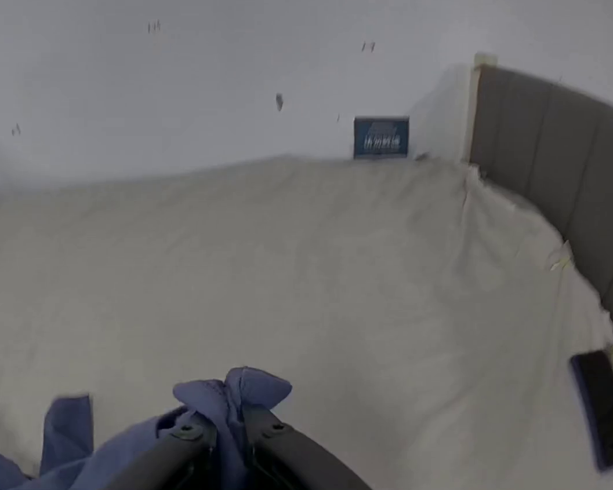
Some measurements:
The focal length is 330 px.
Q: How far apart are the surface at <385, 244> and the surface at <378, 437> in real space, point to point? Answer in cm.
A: 33.8
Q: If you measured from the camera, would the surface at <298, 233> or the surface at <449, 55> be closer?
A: surface at <298, 233>
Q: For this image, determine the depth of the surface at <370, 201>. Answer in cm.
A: 71.4
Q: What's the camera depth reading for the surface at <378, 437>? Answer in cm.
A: 30.1
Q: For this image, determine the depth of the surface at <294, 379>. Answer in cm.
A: 36.1
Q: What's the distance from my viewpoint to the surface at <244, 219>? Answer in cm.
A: 66.4
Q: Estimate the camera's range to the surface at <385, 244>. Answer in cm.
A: 57.1
